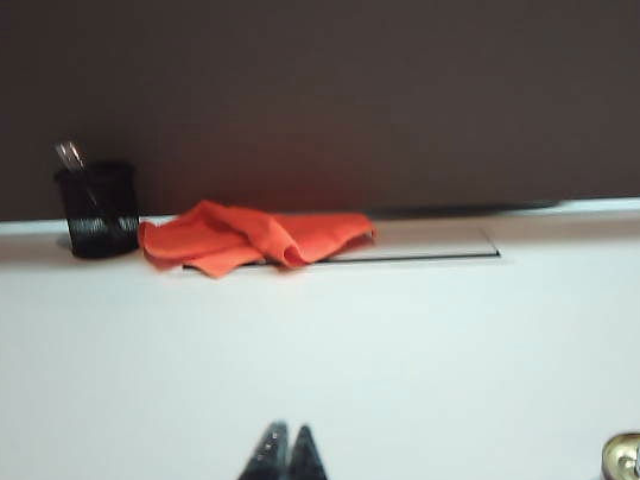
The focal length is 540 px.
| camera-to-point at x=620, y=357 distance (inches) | 17.2 |
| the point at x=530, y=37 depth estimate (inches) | 25.4 |
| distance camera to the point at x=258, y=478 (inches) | 3.3 |
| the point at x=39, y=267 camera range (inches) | 26.1 |
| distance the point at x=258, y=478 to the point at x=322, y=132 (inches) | 25.2 |
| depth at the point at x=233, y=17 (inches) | 25.2 |
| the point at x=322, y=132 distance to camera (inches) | 27.5 |
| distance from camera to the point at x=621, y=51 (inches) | 25.7 |
